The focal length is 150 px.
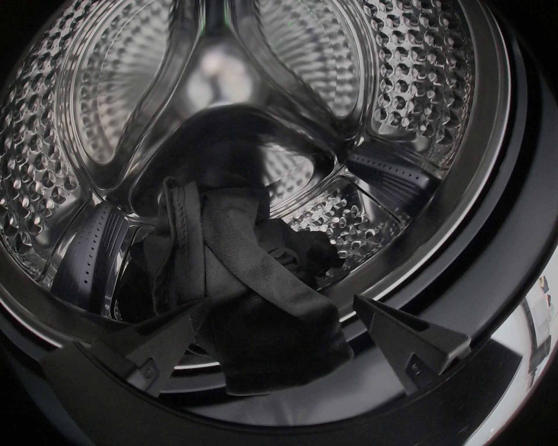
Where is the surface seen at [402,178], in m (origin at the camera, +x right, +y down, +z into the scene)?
(0.149, -0.054, 0.147)

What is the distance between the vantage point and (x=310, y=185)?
11.13 inches

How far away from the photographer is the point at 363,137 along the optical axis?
0.782 feet

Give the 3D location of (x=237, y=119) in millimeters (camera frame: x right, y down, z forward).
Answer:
(-49, -124, 155)

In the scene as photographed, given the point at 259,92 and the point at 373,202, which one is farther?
the point at 373,202

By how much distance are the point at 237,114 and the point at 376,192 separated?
22.0cm

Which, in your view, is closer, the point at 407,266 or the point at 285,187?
the point at 407,266

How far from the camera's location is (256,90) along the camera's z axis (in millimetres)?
140

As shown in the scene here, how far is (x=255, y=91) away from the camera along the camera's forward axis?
14.0cm

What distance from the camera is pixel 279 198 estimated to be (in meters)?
0.28

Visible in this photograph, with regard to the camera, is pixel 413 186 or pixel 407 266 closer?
pixel 407 266

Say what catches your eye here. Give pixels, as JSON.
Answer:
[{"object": "drum", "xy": [174, 87]}, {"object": "black garment", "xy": [256, 296]}]

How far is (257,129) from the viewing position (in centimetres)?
17.5

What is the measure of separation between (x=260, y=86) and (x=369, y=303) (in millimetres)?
227

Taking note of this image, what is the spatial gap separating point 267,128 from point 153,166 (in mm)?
159

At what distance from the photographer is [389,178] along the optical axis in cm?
16.9

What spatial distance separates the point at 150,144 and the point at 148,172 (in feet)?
0.12

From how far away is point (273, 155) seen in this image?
0.708ft
